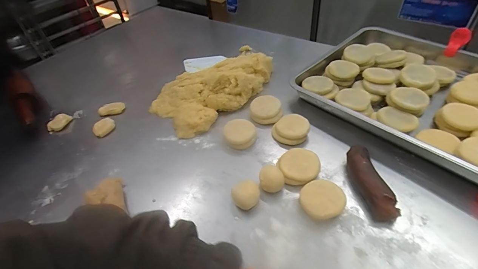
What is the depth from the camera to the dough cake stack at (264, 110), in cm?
55.3
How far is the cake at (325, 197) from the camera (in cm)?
39.9
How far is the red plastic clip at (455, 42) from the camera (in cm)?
58.5
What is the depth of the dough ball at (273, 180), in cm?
43.1
